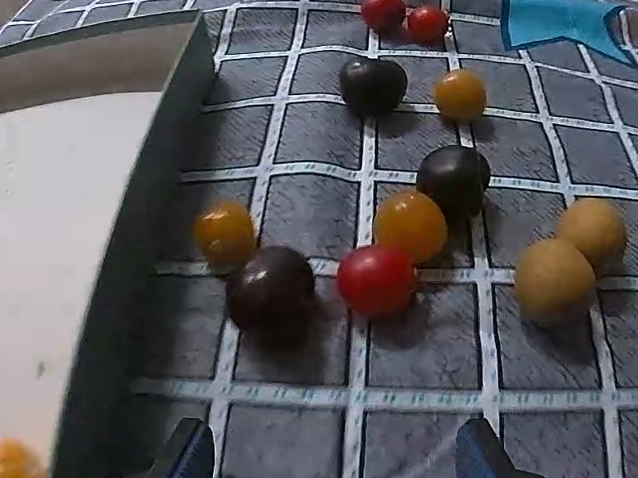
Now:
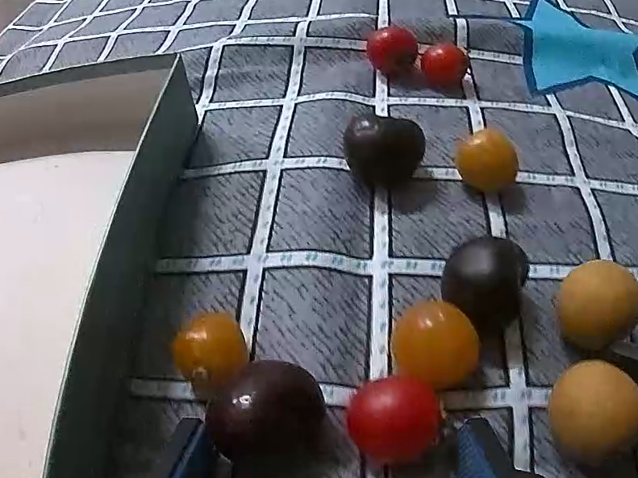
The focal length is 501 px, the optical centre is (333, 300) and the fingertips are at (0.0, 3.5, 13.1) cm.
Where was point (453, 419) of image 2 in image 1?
[427, 290]
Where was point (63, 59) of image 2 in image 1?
[93, 18]
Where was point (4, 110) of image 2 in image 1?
[41, 59]
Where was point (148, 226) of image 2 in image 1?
[174, 147]
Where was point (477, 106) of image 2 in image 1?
[455, 57]
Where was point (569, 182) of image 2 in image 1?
[533, 118]
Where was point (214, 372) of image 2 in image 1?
[227, 245]
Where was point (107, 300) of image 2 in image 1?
[139, 201]
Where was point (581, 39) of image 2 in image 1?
[555, 6]
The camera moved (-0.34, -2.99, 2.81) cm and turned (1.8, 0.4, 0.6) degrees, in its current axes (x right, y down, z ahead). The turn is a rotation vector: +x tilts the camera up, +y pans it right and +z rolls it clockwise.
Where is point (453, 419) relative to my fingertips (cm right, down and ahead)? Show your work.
Same point in image 1: (427, 290)
Lens distortion: small
Without the rotation = (427, 290) rotated by (-1.8, -0.4, -0.6) degrees = (423, 305)
Disparity in y = 305 − 419 = -114 px
Pixels from centre = 305 − 300 = 5 px
Depth = (focal length × move down − pixels from centre × move ahead) / disparity = (501 × (-2.99) − 5 × 2.81) / (-114) = (-1497.99 − 14.05) / (-114) = -1512.04 / (-114) = 13.3 cm
Right of the camera ≈ 3.3 cm
Down from the camera ≈ 3.3 cm
From the fingertips = (right, down, depth) − fingertips = (3.3, 3.3, 13.3) − (0.0, 3.5, 13.1) = (3.3, -0.2, 0.2) cm
If I closed now, would that point be between the fingertips? maybe
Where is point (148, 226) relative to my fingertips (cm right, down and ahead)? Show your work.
Same point in image 1: (174, 147)
Lens distortion: too large to triangulate
Estimated depth ≈ 14.5 cm
Right of the camera ≈ -5.7 cm
Down from the camera ≈ -2.3 cm
From the fingertips = (right, down, depth) − fingertips = (-5.7, -2.3, 14.5) − (0.0, 3.5, 13.1) = (-5.7, -5.8, 1.4) cm
If I closed now, would that point be between the fingertips? no
